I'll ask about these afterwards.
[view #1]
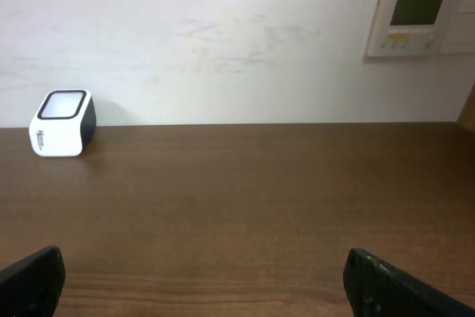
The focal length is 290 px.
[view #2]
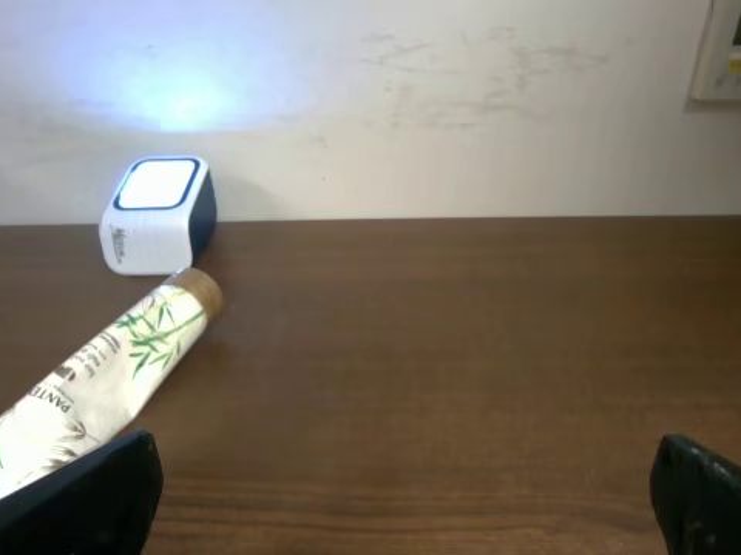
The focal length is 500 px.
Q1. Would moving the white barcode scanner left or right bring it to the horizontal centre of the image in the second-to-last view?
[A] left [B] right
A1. B

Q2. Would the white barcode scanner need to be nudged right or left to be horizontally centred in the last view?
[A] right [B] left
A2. A

